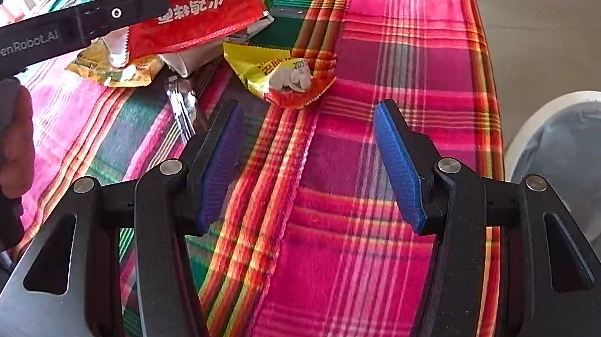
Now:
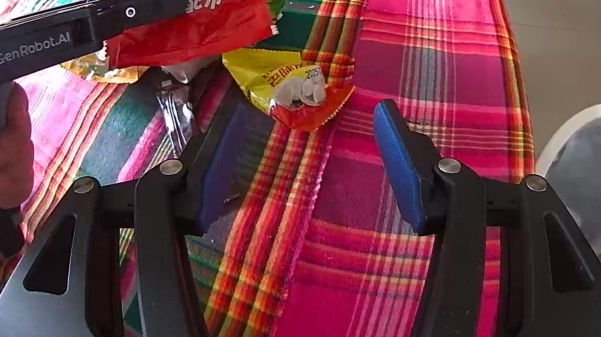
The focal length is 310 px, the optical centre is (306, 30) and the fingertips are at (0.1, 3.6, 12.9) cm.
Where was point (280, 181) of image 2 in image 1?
[273, 156]
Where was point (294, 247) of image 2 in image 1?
[284, 212]
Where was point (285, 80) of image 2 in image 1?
[276, 69]
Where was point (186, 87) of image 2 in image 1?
[188, 80]
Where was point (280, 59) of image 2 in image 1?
[272, 54]
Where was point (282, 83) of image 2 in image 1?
[273, 72]
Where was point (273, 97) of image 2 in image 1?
[267, 82]
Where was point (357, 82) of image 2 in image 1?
[339, 74]
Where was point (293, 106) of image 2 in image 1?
[283, 90]
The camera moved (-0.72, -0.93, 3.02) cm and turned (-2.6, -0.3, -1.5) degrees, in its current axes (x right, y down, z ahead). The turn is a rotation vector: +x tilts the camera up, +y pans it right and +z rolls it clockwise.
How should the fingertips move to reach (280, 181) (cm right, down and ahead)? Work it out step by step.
Same point in image 1: (273, 156)
Lens distortion: too large to triangulate
Estimated depth ~ 13.6 cm
Right of the camera ~ -1.2 cm
Down from the camera ~ 7.2 cm
From the fingertips = (right, down, depth) - fingertips = (-1.2, 7.2, 13.6) - (0.1, 3.6, 12.9) = (-1.3, 3.6, 0.7) cm
Between the fingers? no
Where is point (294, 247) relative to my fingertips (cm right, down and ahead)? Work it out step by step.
Same point in image 1: (284, 212)
Lens distortion: too large to triangulate
Estimated depth ~ 11.0 cm
Right of the camera ~ -0.5 cm
Down from the camera ~ 9.4 cm
From the fingertips = (right, down, depth) - fingertips = (-0.5, 9.4, 11.0) - (0.1, 3.6, 12.9) = (-0.6, 5.8, -1.9) cm
Between the fingers? no
